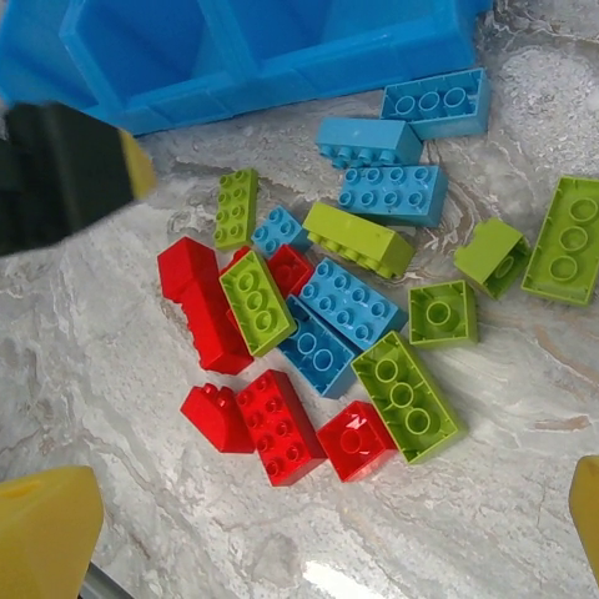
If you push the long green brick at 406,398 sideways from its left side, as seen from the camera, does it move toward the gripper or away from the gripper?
away from the gripper
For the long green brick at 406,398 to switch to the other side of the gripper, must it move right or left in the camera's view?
left
